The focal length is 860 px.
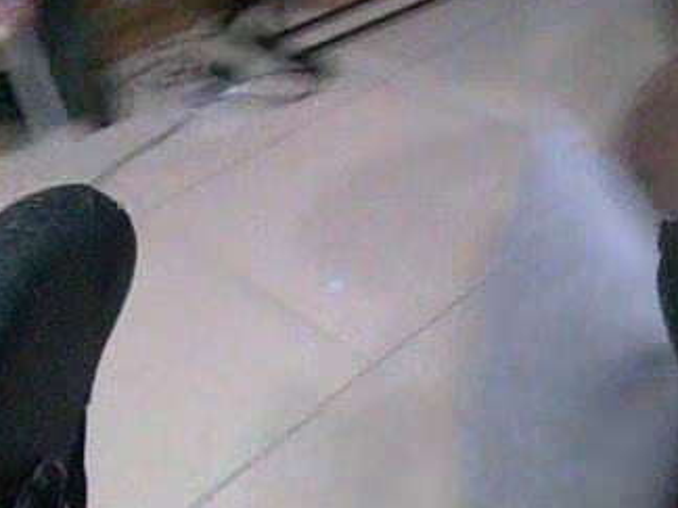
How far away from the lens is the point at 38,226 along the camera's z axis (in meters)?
0.084

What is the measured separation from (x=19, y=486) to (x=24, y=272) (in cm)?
1.8

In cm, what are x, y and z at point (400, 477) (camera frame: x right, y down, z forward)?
(6.6, 23.2, 91.8)

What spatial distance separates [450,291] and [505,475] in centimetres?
50.3

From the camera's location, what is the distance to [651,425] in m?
0.522

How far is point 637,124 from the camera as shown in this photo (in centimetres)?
70.6

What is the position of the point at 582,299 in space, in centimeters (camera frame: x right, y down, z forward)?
(15.2, 2.8, 53.6)

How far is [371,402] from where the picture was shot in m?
1.005

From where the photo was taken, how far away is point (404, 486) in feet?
2.987

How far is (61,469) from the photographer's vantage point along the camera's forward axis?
0.265ft

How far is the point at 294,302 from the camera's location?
1165 mm

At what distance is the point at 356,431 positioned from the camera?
3.192 ft

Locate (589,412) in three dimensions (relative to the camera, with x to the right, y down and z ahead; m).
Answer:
(0.155, 0.097, 0.538)

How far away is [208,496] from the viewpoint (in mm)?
939
